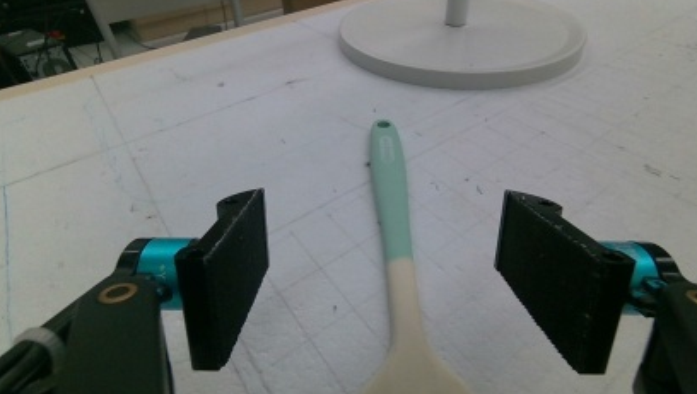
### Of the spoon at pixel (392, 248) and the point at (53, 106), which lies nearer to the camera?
spoon at pixel (392, 248)

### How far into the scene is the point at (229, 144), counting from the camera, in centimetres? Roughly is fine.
23

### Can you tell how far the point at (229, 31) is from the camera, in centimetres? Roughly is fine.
40

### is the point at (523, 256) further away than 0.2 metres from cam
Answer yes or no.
no

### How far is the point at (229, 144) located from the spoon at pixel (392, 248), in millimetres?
125

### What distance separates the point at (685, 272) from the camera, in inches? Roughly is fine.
6

